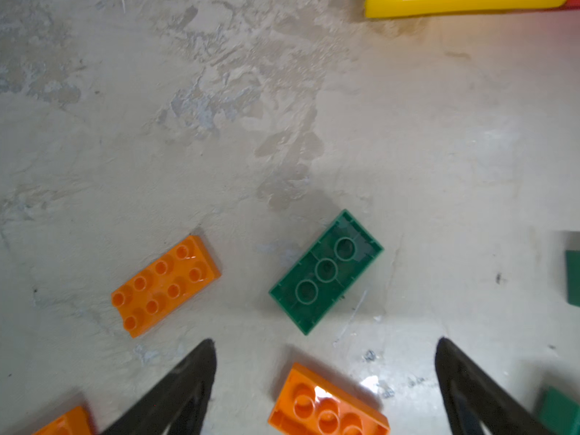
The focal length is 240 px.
Q1. What left/right and up/down correction puts the orange plate seen at x=73, y=415 dead ahead of the jaws? A rough figure will do.
A1. Left by 155 mm / down by 88 mm

Q2. Give the distance from the end effector fingertips to the green brick seen at x=322, y=275. A rough figure will do.
A2. 52 mm

Q3. How far is the orange brick seen at x=167, y=283 laterally from where the fingertips are? A rough figure will do.
A3. Left by 99 mm

Q4. Need depth of the orange plate seen at x=73, y=415 from the camera. A rough figure will do.
A4. 151 mm

Q5. Could you estimate how far the orange brick seen at x=167, y=283 is from the camera? A rough figure will do.
A5. 157 mm

